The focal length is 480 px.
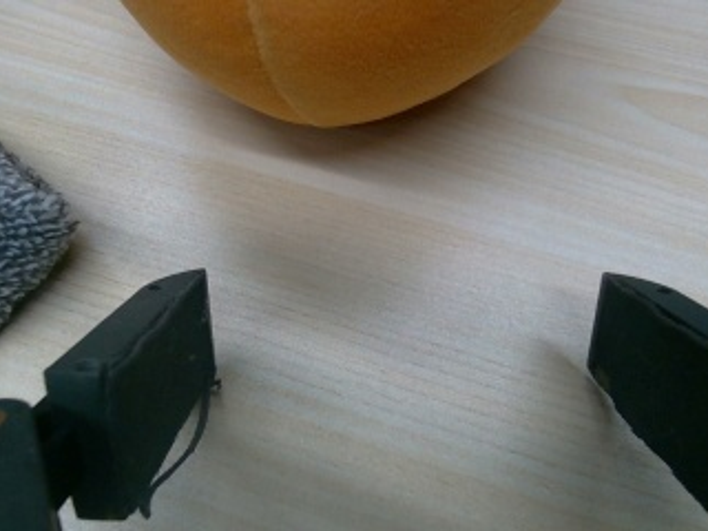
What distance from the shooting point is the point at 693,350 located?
6.5cm

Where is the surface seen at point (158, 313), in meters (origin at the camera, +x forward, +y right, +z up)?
(0.072, -0.029, -0.007)

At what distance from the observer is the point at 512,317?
110 millimetres

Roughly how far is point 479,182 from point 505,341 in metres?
0.045

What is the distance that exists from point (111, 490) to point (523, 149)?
0.123 m

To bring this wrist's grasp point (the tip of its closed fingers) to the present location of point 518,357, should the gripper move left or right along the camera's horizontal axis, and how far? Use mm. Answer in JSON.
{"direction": "right", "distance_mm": 26}

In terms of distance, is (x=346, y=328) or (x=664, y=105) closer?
(x=346, y=328)

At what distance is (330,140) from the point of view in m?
0.135

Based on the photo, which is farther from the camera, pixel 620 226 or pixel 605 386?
pixel 620 226

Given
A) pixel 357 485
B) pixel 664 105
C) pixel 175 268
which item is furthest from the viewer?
pixel 664 105

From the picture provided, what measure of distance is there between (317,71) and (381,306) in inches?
2.05

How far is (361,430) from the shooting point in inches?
3.86

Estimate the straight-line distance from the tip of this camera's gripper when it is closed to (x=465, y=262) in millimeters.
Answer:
19

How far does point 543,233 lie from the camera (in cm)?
12.1

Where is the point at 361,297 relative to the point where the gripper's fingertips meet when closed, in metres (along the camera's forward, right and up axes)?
(0.000, -0.008, -0.001)

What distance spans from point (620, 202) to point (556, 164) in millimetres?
19

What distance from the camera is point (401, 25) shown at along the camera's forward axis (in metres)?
0.084

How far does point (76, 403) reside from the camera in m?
0.058

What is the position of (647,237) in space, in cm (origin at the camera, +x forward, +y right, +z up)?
(12.1, 7.5, 0.7)

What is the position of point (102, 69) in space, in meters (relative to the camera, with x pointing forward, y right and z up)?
(0.147, -0.077, 0.060)

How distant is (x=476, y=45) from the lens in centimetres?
9.5

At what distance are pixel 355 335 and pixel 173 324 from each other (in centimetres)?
4.5

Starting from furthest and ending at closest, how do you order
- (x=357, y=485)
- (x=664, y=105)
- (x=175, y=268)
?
1. (x=664, y=105)
2. (x=175, y=268)
3. (x=357, y=485)

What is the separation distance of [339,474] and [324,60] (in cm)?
7.9

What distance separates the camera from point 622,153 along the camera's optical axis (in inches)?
5.28

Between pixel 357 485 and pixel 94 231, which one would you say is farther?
pixel 94 231

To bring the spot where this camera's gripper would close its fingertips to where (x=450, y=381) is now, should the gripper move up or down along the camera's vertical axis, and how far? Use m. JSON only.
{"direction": "down", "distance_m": 0.019}
